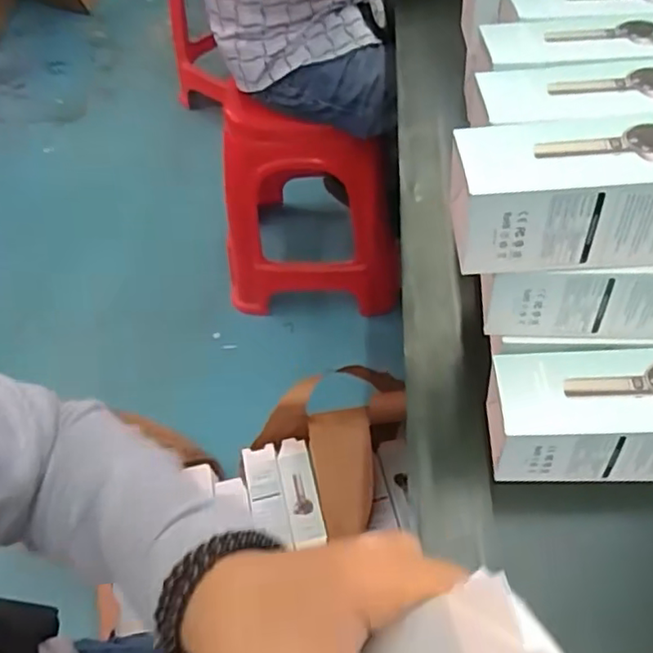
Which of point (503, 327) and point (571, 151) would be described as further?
point (503, 327)

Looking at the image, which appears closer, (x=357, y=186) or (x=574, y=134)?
(x=574, y=134)

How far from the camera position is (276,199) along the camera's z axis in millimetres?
1776

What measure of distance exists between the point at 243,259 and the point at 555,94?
1.09 m

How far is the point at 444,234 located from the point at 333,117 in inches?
24.53

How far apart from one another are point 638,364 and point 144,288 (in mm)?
1954

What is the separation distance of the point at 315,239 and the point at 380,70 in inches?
25.30

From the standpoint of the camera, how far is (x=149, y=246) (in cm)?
211.3

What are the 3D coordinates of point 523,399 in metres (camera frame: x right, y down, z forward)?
(0.120, 0.044, 0.373)

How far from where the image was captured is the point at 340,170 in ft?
3.92

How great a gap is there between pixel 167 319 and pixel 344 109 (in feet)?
4.25

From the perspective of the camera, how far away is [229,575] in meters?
0.23

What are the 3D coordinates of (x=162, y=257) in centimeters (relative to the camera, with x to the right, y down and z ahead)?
(-53.9, -23.1, 213.0)

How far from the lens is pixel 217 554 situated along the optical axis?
0.779ft

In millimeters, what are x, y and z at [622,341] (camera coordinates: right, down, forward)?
(190, 9, 387)

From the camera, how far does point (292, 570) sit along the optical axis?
0.701 feet

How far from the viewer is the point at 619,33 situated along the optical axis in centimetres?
39.4

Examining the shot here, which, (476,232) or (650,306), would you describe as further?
(650,306)

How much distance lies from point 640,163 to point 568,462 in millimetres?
180

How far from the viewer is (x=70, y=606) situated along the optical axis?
55.3 centimetres

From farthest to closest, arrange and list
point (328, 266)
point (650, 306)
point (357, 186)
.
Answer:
point (328, 266) > point (357, 186) > point (650, 306)

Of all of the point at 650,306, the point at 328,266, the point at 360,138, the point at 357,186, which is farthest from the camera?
the point at 328,266

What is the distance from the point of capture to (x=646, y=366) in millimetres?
369
